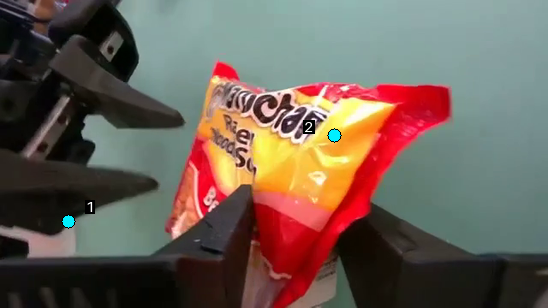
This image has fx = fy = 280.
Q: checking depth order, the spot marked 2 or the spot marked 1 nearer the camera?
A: spot marked 2
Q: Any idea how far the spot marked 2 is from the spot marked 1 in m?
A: 0.168
